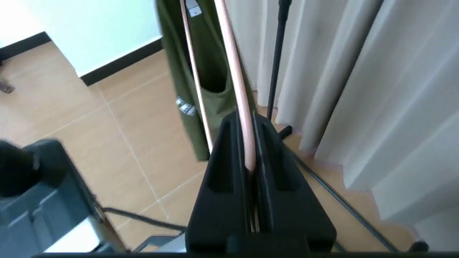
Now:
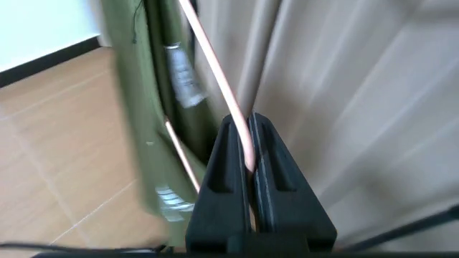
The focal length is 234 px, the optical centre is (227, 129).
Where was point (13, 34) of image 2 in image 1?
[113, 33]
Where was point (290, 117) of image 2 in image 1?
[379, 112]
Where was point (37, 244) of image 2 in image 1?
[130, 212]
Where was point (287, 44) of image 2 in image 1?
[388, 30]
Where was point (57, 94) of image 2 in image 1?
[144, 85]
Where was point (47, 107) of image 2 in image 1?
[136, 95]
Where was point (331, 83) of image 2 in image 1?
[444, 73]
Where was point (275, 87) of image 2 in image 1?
[366, 78]
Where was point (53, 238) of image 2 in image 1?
[141, 209]
